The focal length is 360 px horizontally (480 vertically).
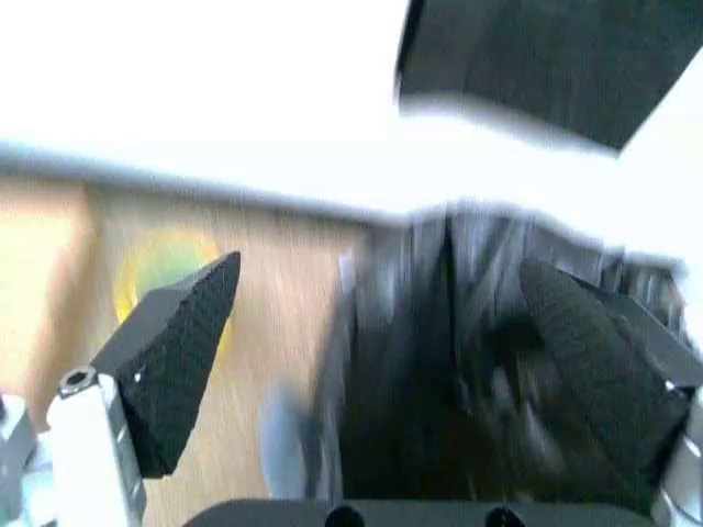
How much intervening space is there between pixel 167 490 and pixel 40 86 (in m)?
0.352

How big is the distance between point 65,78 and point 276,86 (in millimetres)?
224

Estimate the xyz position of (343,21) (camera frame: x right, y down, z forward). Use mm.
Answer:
(-6, -193, 367)

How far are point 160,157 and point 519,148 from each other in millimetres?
478

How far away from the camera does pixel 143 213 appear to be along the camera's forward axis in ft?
1.563

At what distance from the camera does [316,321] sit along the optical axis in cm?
51.0

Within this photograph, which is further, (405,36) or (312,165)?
(312,165)

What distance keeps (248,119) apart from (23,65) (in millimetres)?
227

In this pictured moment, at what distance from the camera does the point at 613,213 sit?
0.567 meters

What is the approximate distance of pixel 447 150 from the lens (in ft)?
1.580

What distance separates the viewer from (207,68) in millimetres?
385

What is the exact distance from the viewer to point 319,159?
47.3 centimetres

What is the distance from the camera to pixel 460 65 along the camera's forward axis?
1.221 ft

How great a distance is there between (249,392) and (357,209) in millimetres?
251

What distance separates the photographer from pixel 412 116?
40.3 cm

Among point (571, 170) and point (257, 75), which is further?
point (571, 170)

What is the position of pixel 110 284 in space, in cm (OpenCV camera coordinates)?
(-29.4, 1.5, 43.4)

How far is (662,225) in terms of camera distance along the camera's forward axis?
59.9 cm

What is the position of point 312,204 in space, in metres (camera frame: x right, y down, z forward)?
(-0.054, -0.071, 0.528)

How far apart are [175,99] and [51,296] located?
0.205 meters

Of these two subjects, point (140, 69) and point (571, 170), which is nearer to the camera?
point (140, 69)
